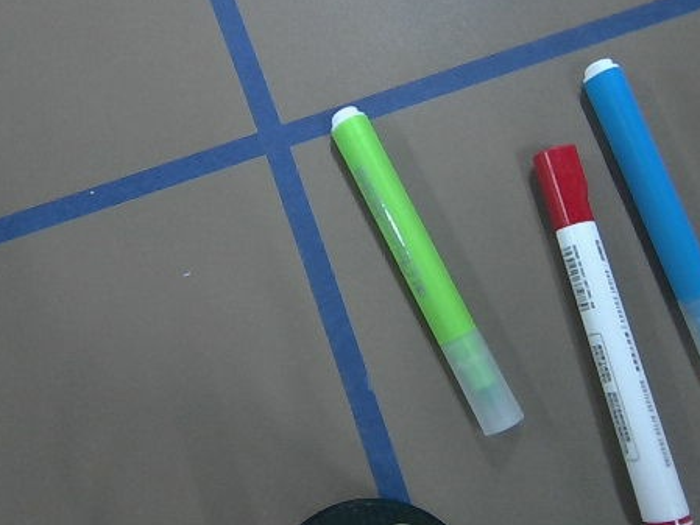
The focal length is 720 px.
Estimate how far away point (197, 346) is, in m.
0.273
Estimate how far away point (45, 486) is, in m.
0.260
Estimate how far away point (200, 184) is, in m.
0.290
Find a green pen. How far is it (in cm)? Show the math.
Position in the image: (496, 408)
Opposite edges: (342, 109), (505, 427)
Apparent size = √((505 - 342)² + (427 - 109)²) = 357 px
Actual size ≈ 13.2 cm
Distance = focal length × actual size / apparent size = 720 × 13.2 / 357 = 26.6 cm
